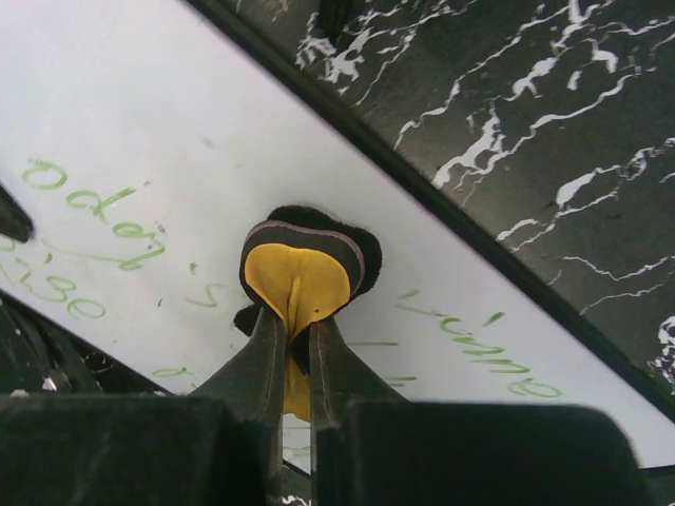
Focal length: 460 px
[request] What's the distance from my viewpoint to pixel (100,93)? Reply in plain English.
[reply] The z-distance from the camera to pixel (100,93) is 128 millimetres.
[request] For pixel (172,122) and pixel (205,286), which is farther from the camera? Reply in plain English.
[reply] Looking at pixel (172,122) and pixel (205,286), the one further back is pixel (205,286).
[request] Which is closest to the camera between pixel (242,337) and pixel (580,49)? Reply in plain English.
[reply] Comparing pixel (242,337) with pixel (580,49), the nearer to the camera is pixel (242,337).
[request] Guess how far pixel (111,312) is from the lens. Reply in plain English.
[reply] The distance from the camera to pixel (111,312) comes out to 211 millimetres.
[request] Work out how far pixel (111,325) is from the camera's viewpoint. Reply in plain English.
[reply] Pixel (111,325) appears at a camera distance of 218 millimetres.
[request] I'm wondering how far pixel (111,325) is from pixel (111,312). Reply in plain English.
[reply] The vector from pixel (111,312) to pixel (111,325) has a length of 11 millimetres.
